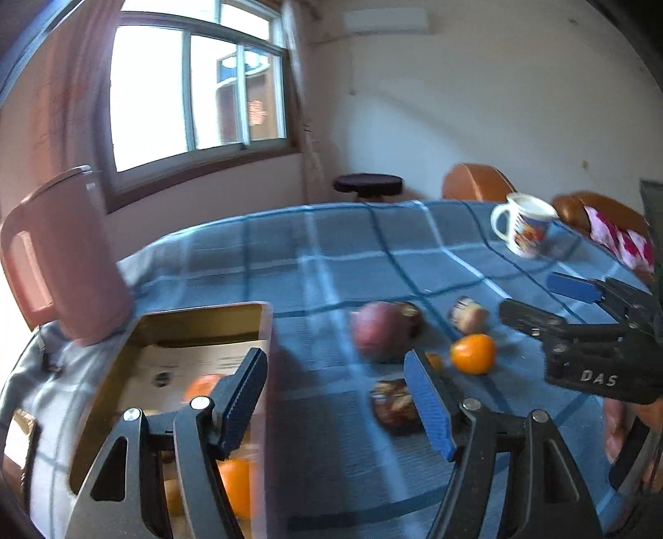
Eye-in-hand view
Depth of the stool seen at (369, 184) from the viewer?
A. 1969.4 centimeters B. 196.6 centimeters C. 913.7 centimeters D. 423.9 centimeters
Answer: B
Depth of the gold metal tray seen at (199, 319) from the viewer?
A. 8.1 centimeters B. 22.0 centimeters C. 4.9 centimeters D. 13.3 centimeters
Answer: B
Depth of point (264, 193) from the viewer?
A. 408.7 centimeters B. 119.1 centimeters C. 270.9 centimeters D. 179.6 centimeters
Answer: D
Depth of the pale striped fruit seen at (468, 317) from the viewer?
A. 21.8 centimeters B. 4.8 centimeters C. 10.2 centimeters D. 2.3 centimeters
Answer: A
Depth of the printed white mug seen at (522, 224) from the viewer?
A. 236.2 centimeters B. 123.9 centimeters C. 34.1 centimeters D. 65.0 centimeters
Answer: C
